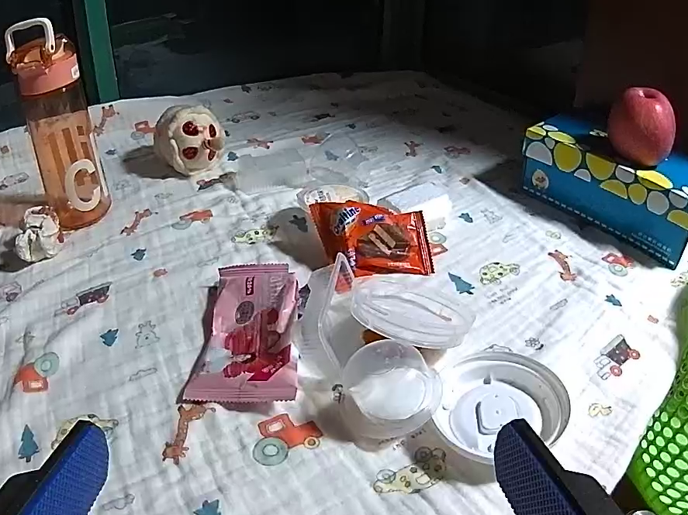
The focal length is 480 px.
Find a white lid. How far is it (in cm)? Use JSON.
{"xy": [420, 327], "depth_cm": 32.9}
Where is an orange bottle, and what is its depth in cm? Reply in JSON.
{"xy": [46, 66], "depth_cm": 37.4}
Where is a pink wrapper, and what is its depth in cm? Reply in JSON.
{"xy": [248, 363], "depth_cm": 32.0}
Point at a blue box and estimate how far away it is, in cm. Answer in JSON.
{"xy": [571, 167], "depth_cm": 44.9}
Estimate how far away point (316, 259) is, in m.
0.436
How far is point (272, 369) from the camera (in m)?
0.311
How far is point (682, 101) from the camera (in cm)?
41.7
